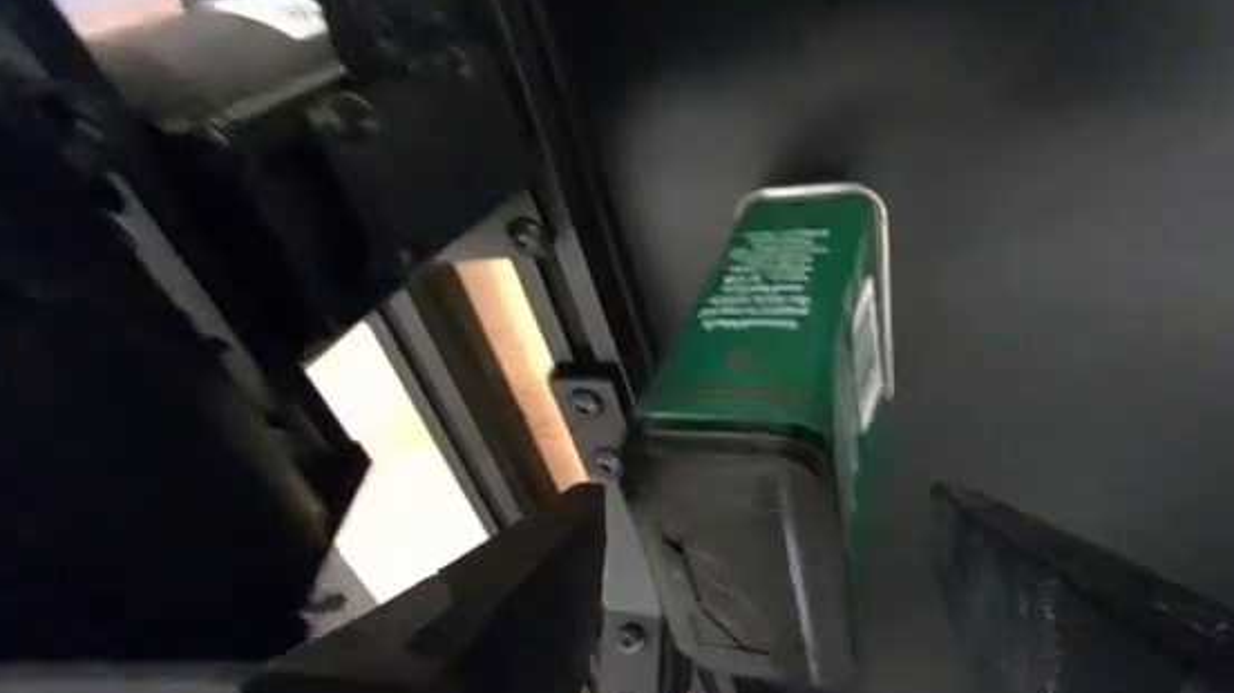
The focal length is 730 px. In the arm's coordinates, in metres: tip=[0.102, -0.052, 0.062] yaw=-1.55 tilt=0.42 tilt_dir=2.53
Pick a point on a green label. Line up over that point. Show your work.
Green label: at (776, 356)
Where the gripper would land: (770, 510)
Offset right in the picture ≈ -0.003 m
Offset up in the picture ≈ 0.021 m
Picture right, in the arm's axes = (cos(yaw), sin(yaw)) = (cos(-1.55), sin(-1.55)) = (0.021, -1.000)
Picture up, in the arm's axes = (-sin(yaw), cos(yaw)) = (1.000, 0.021)
Move = offset right * picture right + offset up * picture up = -0.003 * (0.021, -1.000) + 0.021 * (1.000, 0.021) = (0.021, 0.003) m
Goal = tip + move = (0.102, -0.052) + (0.021, 0.003) = (0.123, -0.049) m
Distance to move = sqrt(0.021^2 + 0.003^2) = 0.021 m
Lined up before moving (within 0.02 m)? 0.021 >= 0.02, so no
